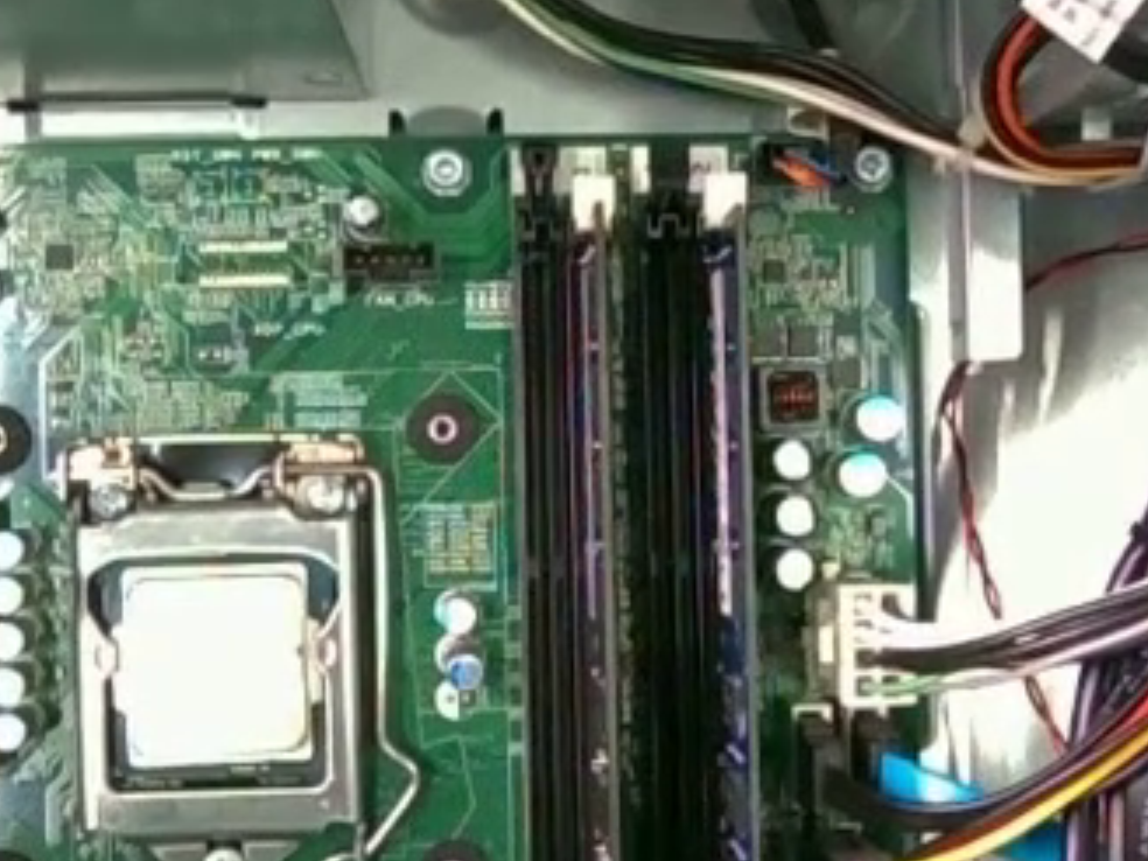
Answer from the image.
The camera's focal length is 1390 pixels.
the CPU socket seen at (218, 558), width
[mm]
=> 48
